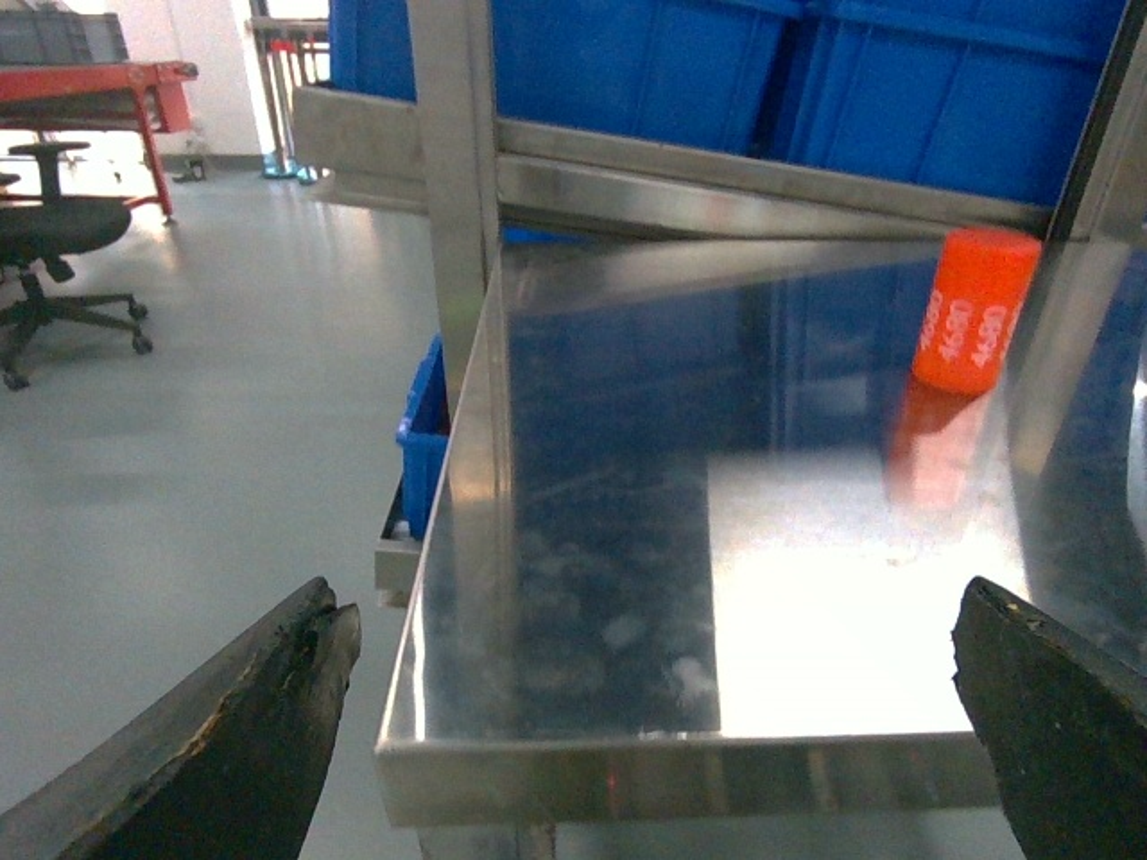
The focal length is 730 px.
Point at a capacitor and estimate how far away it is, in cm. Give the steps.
Position in the image: (975, 309)
Opposite edges: (930, 297), (1014, 321)
Apparent size = sqrt((1014 - 930)^2 + (321 - 297)^2) = 87 px
Actual size ≈ 4.5 cm
Depth = focal length * actual size / apparent size = 730 * 4.5 / 87 = 37.8 cm
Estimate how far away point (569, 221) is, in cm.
71.3
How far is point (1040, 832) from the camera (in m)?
0.086
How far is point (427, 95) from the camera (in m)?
0.620
